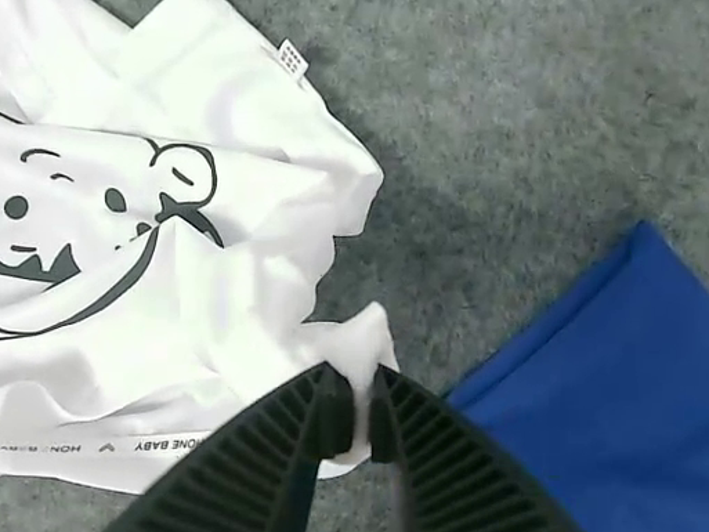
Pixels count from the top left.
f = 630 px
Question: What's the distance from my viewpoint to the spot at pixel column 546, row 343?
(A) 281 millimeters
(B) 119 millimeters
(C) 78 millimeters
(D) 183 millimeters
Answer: (A) 281 millimeters

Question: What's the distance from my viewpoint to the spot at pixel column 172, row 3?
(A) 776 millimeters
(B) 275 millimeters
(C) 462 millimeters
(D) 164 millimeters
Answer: (B) 275 millimeters

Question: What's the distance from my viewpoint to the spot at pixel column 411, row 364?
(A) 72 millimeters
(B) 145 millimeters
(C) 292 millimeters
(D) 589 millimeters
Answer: (C) 292 millimeters

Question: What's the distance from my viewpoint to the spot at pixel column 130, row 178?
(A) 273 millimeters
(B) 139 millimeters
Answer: (A) 273 millimeters

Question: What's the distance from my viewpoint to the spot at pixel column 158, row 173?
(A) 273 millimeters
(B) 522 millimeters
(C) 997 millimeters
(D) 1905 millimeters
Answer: (A) 273 millimeters

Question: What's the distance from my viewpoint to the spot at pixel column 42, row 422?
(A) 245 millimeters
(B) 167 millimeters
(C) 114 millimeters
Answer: (A) 245 millimeters

